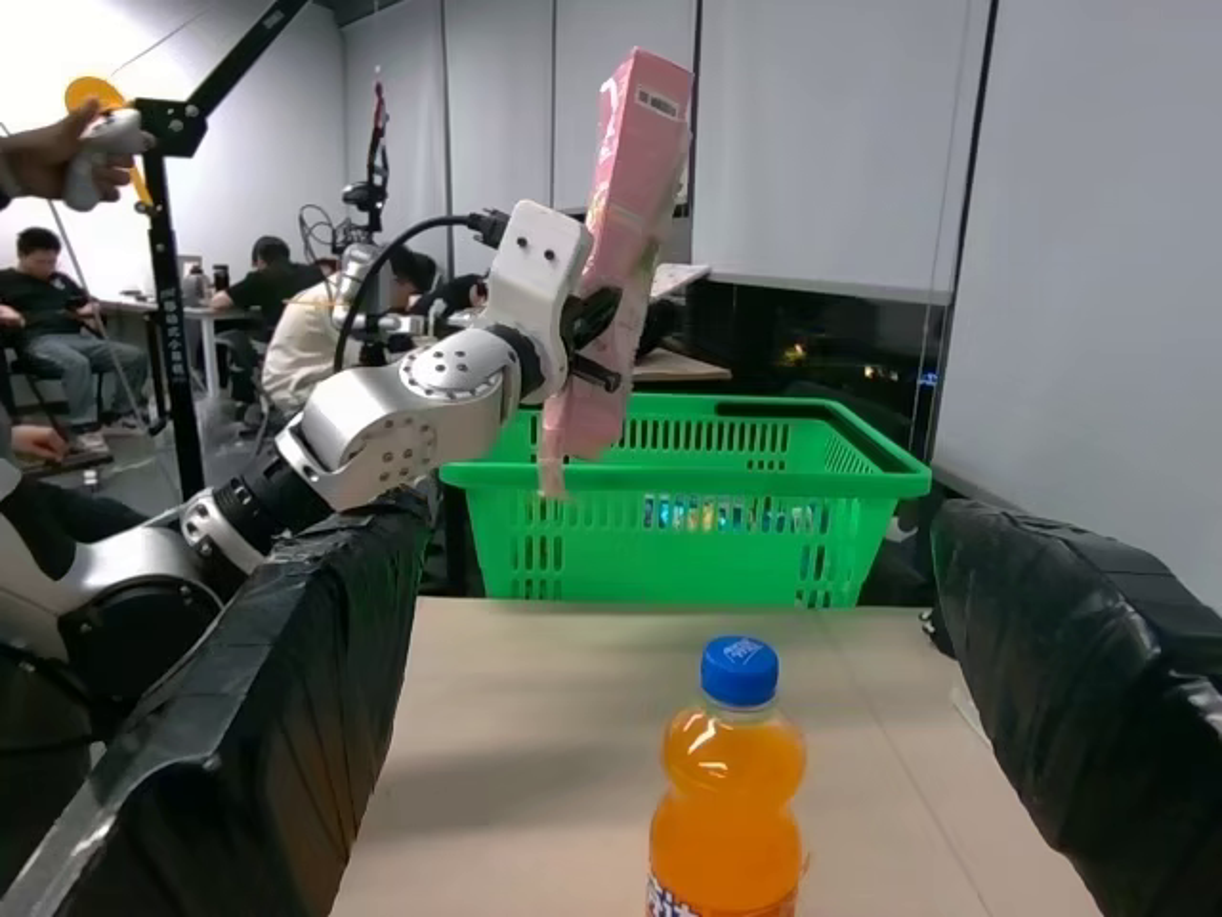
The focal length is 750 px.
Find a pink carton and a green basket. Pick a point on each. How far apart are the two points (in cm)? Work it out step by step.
Pink carton: pixel (642, 123), depth ~ 45.4 cm
Green basket: pixel (728, 501), depth ~ 61.4 cm
Difference in the image plane ~ 25.2 cm
Depth difference = 61.4 - 45.4 = 16.0 cm
Total distance = sqrt(difference in the image plane**2 + depth difference**2) = sqrt(25.2**2 + 16.0**2) = 29.9 cm
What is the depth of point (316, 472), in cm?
35.1
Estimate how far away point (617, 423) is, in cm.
54.1
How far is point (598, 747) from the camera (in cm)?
45.2
